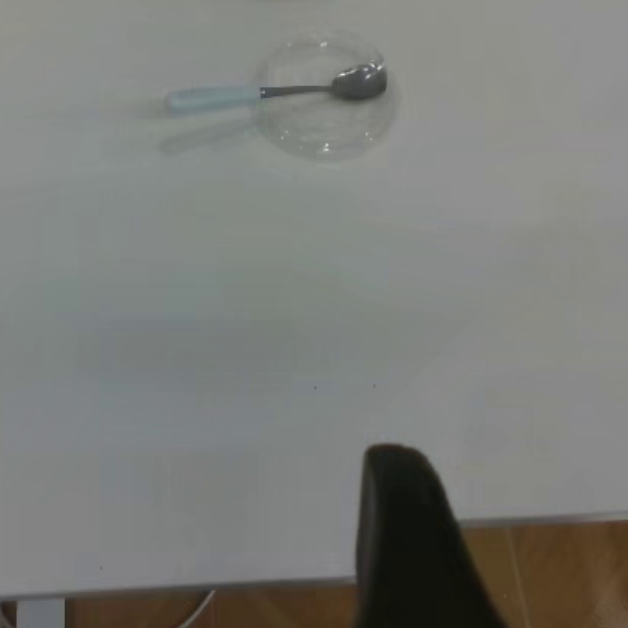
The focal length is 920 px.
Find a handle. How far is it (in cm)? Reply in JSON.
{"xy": [214, 98], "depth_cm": 56.1}
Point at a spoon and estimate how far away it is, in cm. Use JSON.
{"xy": [362, 83], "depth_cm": 56.2}
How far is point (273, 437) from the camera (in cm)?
47.3
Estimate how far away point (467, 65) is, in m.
0.57
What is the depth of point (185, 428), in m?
0.47
